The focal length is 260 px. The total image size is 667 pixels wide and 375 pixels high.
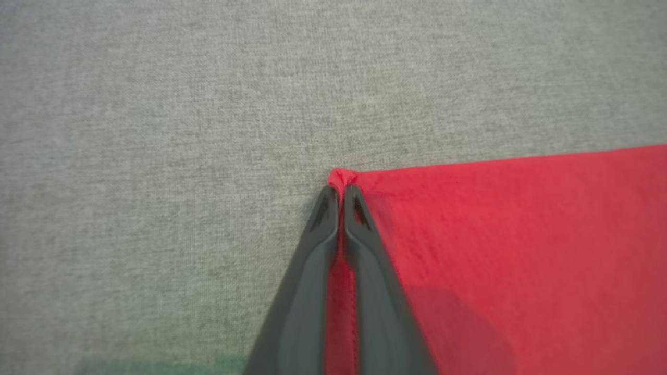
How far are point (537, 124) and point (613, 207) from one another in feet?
0.141

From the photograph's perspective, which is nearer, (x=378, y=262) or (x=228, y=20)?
(x=378, y=262)

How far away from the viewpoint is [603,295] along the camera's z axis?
0.285 feet

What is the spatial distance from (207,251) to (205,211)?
14mm

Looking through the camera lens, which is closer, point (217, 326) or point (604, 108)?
point (217, 326)

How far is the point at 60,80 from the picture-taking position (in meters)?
0.097

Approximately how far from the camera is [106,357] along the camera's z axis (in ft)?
0.258

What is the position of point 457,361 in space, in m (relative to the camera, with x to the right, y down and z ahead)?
(0.041, 0.059, 0.081)

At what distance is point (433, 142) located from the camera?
98 millimetres

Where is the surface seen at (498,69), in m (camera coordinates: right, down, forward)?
(0.071, -0.047, 0.107)

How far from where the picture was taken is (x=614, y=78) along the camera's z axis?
0.110 metres

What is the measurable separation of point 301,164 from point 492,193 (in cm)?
7.1

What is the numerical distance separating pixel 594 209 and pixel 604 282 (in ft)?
0.088

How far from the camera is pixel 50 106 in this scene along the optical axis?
0.310 feet

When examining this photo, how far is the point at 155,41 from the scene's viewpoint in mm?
102

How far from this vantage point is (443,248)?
0.088 meters

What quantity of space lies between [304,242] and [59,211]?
0.091m

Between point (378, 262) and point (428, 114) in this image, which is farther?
point (428, 114)

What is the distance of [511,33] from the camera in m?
0.112

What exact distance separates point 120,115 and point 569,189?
0.175 m

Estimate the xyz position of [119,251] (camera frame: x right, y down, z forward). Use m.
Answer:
(-0.073, 0.025, 0.085)
